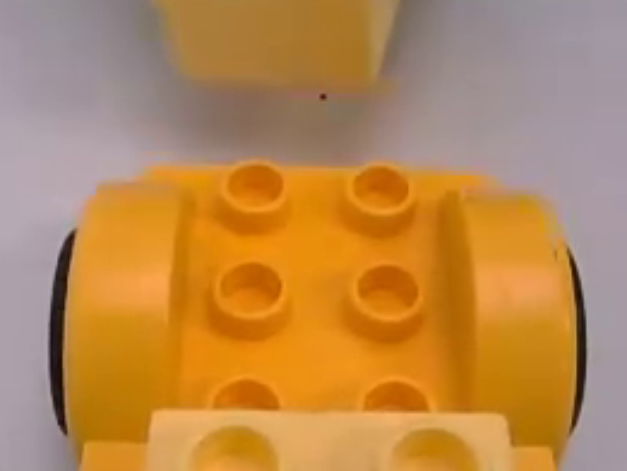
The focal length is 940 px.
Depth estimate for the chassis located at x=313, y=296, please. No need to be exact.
~4 inches
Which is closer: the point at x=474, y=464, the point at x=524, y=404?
the point at x=474, y=464
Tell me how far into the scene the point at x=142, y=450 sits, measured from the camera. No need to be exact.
~4 inches
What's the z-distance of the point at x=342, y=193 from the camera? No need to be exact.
~5 inches
